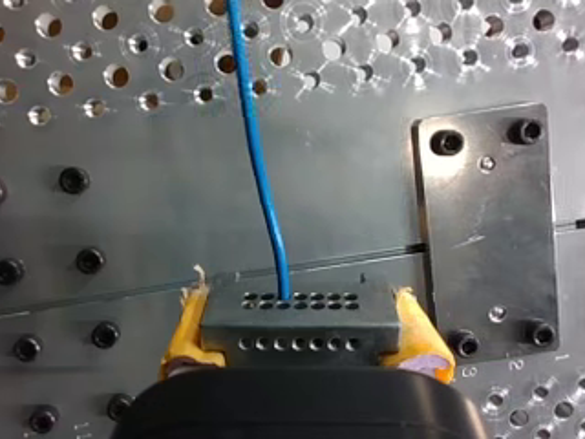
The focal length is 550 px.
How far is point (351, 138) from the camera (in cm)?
20.9
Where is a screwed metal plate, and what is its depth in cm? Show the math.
Location: (487, 183)
Opposite edges: (478, 112), (503, 358)
Size in pixels = √((503 - 478)² + (358 - 112)²) = 247 px
True size ≈ 9.8 cm
Distance = focal length × true size / size in pixels = 550 × 9.8 / 247 = 21.8 cm
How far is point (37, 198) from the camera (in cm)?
20.5
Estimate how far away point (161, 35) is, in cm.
19.8
